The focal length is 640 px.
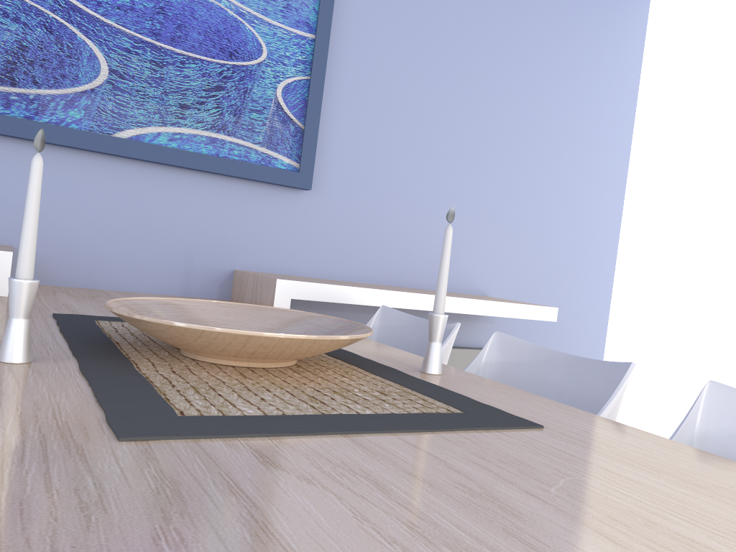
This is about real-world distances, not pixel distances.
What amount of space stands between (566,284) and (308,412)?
2799mm

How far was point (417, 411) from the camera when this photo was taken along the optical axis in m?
0.94

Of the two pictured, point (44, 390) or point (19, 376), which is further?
point (19, 376)

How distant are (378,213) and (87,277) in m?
1.21

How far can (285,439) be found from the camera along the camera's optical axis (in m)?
0.72

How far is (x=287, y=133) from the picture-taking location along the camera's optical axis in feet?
8.19

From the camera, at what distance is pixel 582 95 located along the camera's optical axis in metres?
3.35

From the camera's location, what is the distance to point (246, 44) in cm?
239

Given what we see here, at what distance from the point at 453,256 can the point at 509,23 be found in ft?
3.82

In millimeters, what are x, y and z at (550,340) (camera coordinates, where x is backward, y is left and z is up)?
(-3374, -968, -341)

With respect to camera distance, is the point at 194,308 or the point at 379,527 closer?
the point at 379,527

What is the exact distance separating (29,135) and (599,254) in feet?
9.17

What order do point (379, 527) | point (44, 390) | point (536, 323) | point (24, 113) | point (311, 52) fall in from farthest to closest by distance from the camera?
point (536, 323) → point (311, 52) → point (24, 113) → point (44, 390) → point (379, 527)

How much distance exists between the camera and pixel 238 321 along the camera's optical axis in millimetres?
1384

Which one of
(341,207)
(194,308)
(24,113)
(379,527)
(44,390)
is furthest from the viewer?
(341,207)

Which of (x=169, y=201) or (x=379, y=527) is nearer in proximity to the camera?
(x=379, y=527)

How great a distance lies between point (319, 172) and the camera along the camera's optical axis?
265 centimetres

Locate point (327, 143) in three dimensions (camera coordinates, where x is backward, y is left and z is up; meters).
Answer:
(-2.66, 0.17, 0.55)

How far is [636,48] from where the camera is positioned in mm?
3522

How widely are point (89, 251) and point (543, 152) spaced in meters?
2.19

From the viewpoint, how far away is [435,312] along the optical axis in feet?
4.31

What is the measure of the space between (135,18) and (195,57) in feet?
0.76

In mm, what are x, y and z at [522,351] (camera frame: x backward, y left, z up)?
(-1630, -396, -192)
